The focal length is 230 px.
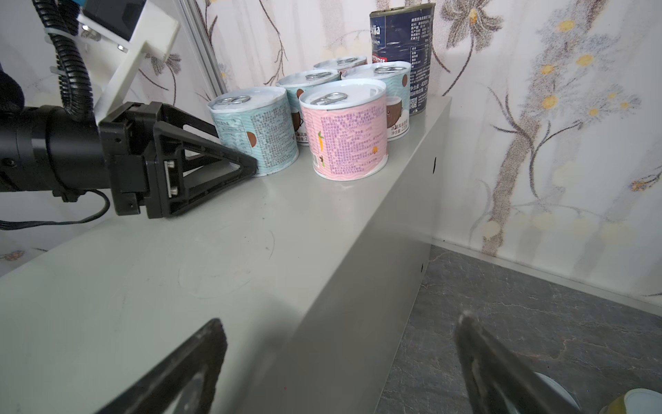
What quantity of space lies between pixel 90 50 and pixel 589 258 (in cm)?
76.9

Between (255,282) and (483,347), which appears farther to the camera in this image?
(255,282)

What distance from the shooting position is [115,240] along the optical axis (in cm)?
18.2

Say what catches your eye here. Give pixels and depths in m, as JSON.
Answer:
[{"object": "pink can", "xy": [349, 131], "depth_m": 0.182}, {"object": "counter", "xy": [179, 251], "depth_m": 0.164}]

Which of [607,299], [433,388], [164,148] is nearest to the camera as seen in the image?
[164,148]

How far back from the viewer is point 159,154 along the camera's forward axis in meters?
0.166

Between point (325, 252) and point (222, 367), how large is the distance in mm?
72

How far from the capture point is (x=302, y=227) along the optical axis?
16.8cm

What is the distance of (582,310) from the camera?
430mm

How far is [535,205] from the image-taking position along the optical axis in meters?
0.472

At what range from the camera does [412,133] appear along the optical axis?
26.5 cm

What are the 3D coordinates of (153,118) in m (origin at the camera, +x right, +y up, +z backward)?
(-0.154, 0.062, -0.193)

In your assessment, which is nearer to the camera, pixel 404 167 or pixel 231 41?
pixel 404 167

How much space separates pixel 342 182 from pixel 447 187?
42.4 cm

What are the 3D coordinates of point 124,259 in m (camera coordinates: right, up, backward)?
(-0.152, -0.040, -0.164)

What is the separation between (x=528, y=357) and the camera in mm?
385

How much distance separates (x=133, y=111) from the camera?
19.1cm

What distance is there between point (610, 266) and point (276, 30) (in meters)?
0.856
